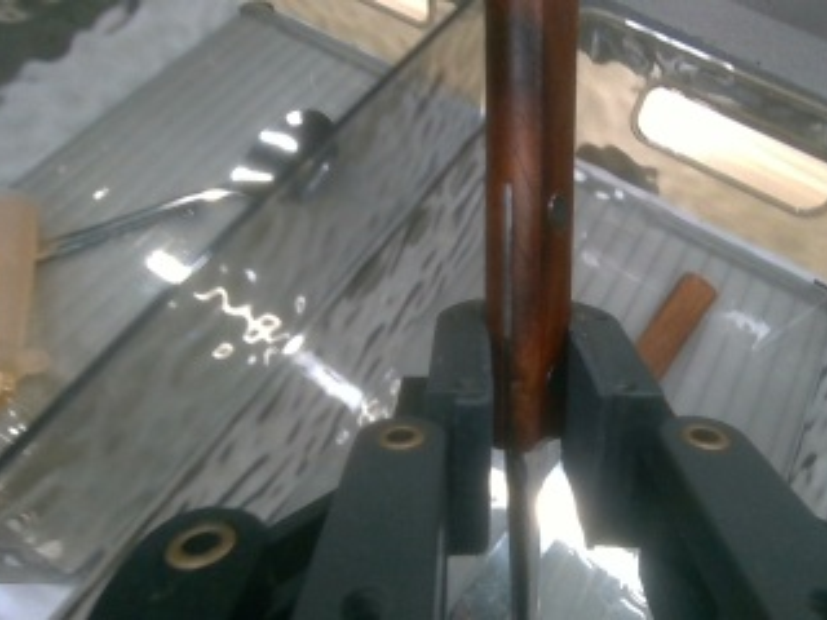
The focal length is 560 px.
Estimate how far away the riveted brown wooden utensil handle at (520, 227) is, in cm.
8.6
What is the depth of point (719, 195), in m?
0.241
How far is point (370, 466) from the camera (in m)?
0.061
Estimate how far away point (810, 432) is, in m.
0.210
